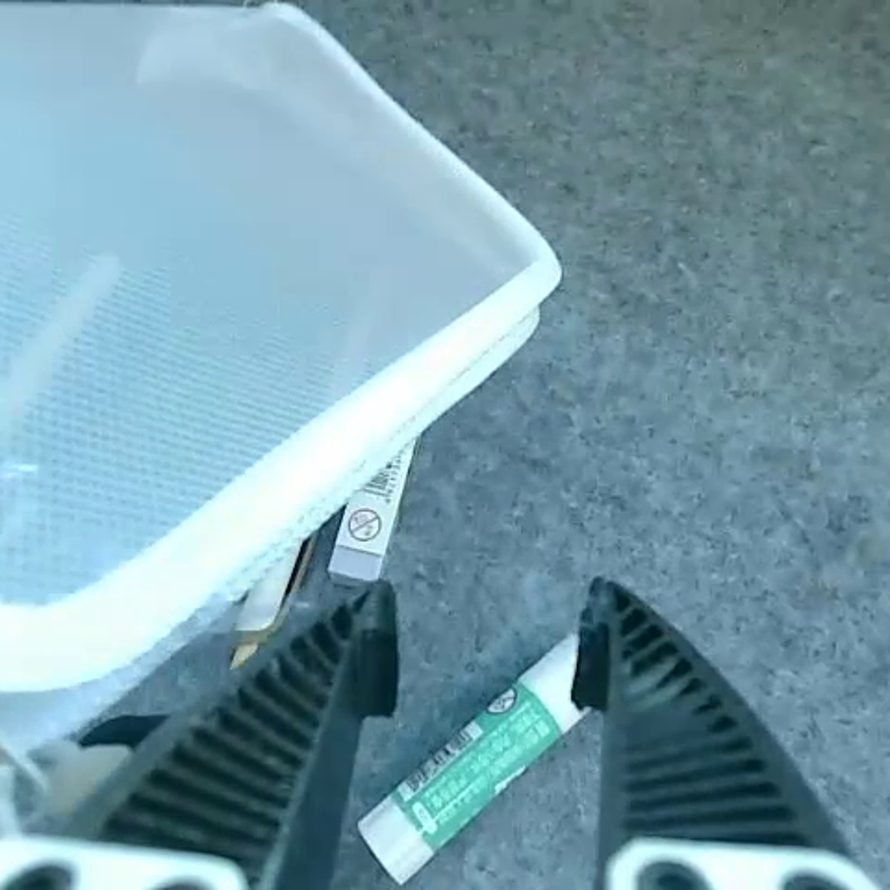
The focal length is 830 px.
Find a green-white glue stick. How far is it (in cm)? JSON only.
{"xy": [466, 779], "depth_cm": 23.0}
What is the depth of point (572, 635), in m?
0.25
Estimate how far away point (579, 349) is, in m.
0.30
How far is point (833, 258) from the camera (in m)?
0.32
